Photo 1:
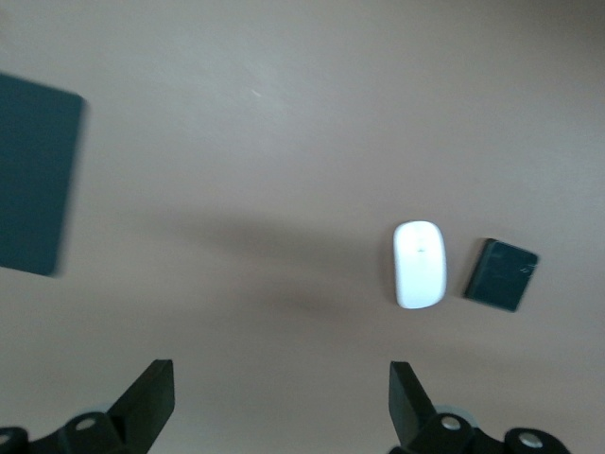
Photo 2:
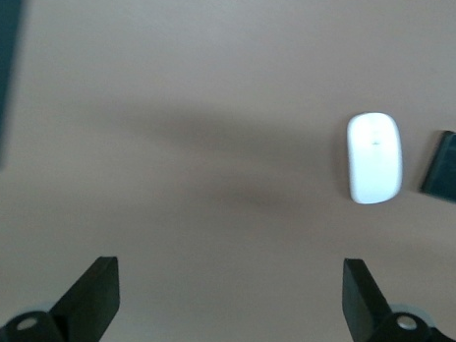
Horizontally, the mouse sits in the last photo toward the right.
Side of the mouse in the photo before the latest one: right.
